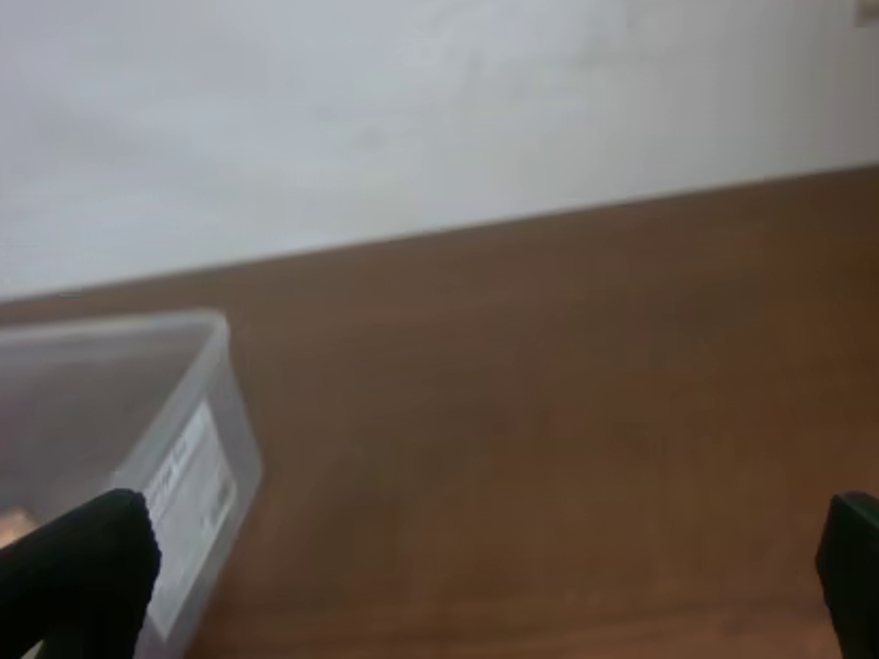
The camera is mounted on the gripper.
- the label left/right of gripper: Left
